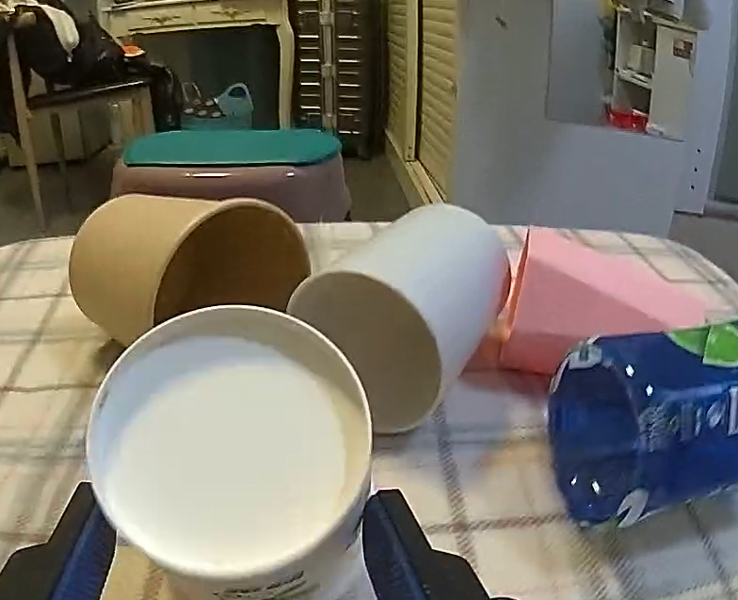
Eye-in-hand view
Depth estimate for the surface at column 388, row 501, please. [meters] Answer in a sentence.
The z-distance from the camera to the surface at column 388, row 501 is 0.108 m.
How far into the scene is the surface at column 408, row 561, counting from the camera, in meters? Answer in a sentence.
The distance from the camera to the surface at column 408, row 561 comes out to 0.090 m.
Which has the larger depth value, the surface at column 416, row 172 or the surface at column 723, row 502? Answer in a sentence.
Depth comparison of the surface at column 416, row 172 and the surface at column 723, row 502: the farther is the surface at column 416, row 172.
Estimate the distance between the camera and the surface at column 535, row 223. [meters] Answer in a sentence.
The surface at column 535, row 223 appears at a camera distance of 1.314 m.
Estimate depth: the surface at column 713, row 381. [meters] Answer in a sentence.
From where the picture was taken, the surface at column 713, row 381 is about 0.173 m away.
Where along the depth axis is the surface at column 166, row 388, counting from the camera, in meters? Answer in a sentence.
The surface at column 166, row 388 has a depth from the camera of 0.107 m.
